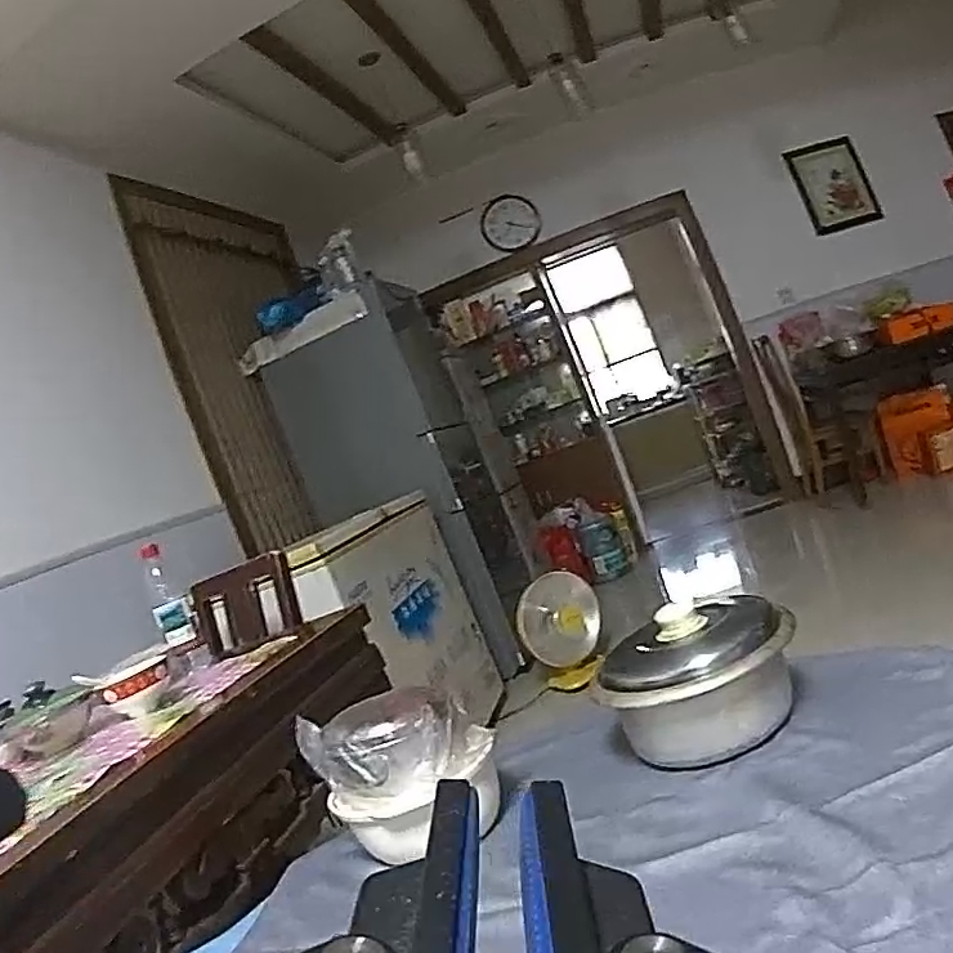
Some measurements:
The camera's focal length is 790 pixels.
**If someone accidentally deleted half the image and the dark wooden sideboard at (81, 915) survived, which half went, right or left?
A. right
B. left**
A

**Say someone nudges the pot at (697, 688) straight away from the middle of the picture. Would it slide left or right?
A. right
B. left**
A

